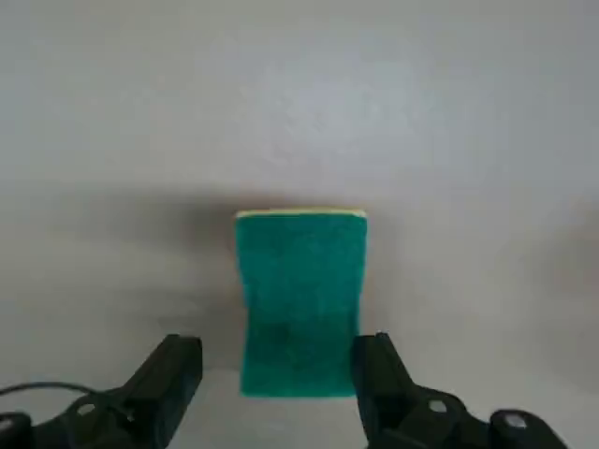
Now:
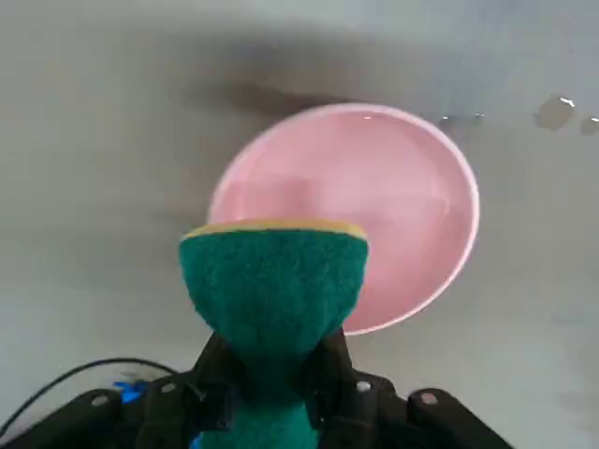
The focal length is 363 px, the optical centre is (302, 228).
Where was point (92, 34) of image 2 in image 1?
[557, 157]
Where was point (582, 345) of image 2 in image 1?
out of view
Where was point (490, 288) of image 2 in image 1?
out of view
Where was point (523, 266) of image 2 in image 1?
out of view
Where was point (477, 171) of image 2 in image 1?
out of view
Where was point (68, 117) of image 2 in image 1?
[512, 226]
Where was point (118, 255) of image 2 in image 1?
[506, 368]
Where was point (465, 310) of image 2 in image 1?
out of view
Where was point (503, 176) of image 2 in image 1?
out of view
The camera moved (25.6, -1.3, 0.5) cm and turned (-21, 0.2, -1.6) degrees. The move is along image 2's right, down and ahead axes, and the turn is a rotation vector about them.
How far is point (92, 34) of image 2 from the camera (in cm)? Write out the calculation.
Same point in image 1: (557, 157)
Lens distortion: small
Corrected for the turn = (557, 157) rotated by (21, -0.2, 1.6) degrees = (598, 10)
Disparity in x = 598 - 92 = 506 px
Pixels from centre = 598 - 302 = 296 px
Depth = (focal length * move right - pixels from centre * move ahead) / disparity = (363 * 25.6 - 296 * 0.5) / 506 = (9292.8 - 148) / 506 = 9144.8 / 506 = 18.1 cm
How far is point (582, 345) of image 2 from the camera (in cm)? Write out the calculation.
Same point in image 1: out of view, so can't triangulate
Depth ≈ 30.7 cm
